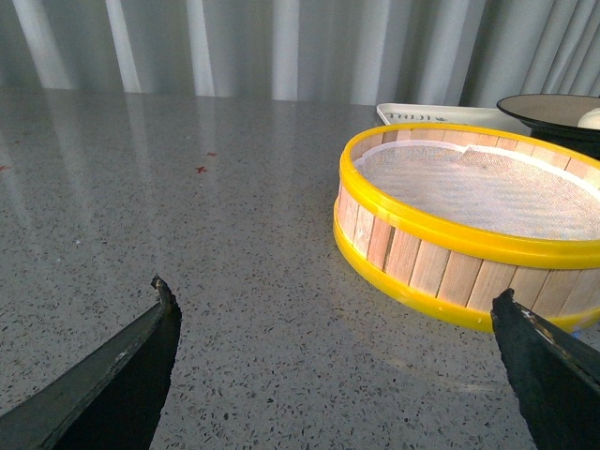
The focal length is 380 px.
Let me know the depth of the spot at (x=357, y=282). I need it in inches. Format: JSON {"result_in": 10}
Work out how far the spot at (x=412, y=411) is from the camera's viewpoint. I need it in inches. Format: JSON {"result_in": 7}
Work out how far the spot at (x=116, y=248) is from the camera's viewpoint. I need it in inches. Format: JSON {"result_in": 11}
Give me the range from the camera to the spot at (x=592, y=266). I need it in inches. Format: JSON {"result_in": 8}
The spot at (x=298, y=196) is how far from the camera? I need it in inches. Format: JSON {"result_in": 15}
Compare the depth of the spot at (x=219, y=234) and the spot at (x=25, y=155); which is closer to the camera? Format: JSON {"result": "spot at (x=219, y=234)"}
